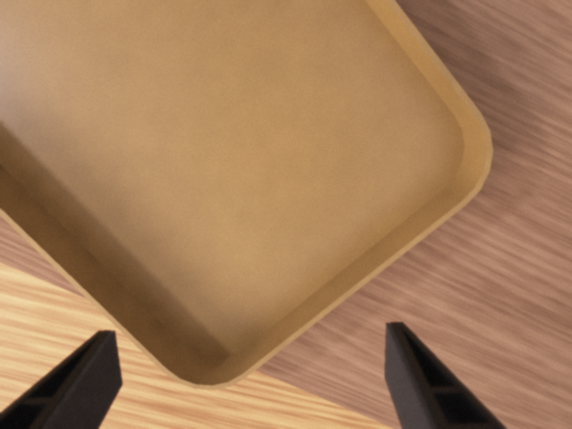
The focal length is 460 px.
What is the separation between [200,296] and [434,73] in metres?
0.14

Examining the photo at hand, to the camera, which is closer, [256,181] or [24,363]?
[256,181]

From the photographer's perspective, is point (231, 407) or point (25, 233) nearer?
point (25, 233)

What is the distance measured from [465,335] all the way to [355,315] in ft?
0.17

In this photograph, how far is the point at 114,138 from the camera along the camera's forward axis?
0.20 m

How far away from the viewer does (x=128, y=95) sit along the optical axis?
0.632 ft

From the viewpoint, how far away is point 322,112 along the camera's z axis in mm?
193

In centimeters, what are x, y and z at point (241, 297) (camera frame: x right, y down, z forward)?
(-2.0, 3.8, 21.3)

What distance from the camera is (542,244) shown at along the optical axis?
208 mm

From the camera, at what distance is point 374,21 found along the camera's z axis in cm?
18.4

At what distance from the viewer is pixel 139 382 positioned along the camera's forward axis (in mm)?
228

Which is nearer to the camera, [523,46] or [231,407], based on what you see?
[523,46]

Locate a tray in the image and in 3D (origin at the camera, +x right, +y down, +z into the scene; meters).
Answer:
[227, 162], at (-0.025, -0.022, 0.198)

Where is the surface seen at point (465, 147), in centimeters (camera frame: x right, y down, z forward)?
(7.5, -2.8, 19.4)

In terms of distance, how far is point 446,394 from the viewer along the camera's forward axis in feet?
0.28

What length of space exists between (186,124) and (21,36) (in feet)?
0.24

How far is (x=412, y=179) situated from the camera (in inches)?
7.83

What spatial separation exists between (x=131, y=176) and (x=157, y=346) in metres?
0.07
